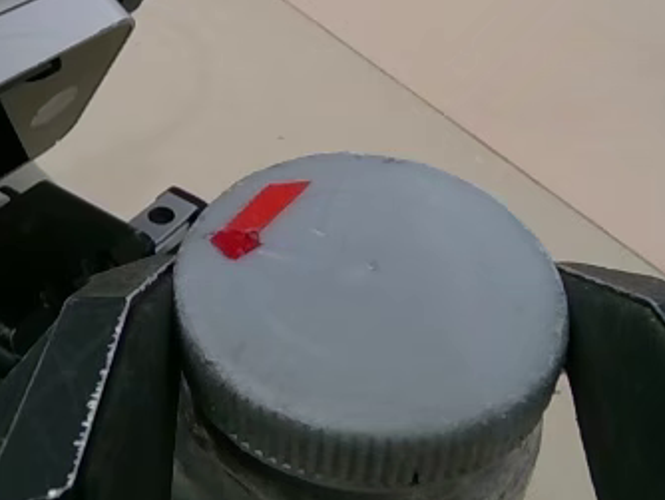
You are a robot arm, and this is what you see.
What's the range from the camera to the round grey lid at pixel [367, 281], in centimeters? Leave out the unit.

9.5

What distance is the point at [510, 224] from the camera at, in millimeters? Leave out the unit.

104

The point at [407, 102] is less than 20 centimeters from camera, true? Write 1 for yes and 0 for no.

0

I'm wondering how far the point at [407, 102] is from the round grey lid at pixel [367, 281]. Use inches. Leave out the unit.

12.9

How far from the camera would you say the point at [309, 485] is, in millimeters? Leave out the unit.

88

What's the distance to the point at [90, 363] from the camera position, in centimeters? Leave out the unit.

7.1

